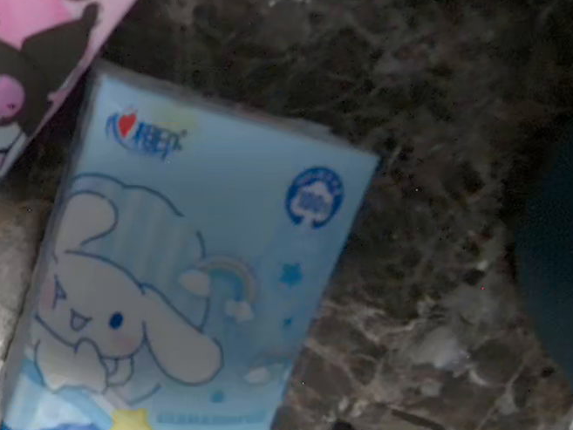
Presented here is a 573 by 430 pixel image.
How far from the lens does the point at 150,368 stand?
0.106m

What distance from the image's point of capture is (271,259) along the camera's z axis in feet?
0.354

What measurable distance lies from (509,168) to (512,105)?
0.014m

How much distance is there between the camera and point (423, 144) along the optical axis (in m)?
0.154

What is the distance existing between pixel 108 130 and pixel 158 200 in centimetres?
1.4

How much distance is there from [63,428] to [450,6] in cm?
11.5

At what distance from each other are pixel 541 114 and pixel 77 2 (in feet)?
0.374

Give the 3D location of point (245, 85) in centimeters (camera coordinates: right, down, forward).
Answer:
(-0.9, -2.6, 13.4)

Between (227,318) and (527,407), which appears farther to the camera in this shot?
(527,407)

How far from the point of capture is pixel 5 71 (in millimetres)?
85

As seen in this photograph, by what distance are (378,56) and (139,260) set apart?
0.073 metres

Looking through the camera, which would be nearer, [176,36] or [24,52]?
[24,52]

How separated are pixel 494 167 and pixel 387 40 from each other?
39 millimetres

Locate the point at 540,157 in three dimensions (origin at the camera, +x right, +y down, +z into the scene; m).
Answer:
(0.054, -0.014, 0.166)

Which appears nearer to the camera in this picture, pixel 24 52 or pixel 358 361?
pixel 24 52

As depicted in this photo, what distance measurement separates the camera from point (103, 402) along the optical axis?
0.346ft

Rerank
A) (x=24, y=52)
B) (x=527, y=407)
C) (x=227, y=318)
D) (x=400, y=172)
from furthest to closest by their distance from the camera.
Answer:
(x=527, y=407), (x=400, y=172), (x=227, y=318), (x=24, y=52)

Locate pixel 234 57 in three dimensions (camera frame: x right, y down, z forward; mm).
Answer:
(-11, -32, 131)

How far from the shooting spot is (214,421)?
4.51 inches

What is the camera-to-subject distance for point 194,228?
0.101 metres

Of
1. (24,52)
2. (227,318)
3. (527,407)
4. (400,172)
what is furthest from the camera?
(527,407)

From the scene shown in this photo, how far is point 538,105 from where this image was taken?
6.35 inches

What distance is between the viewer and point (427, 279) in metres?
0.166
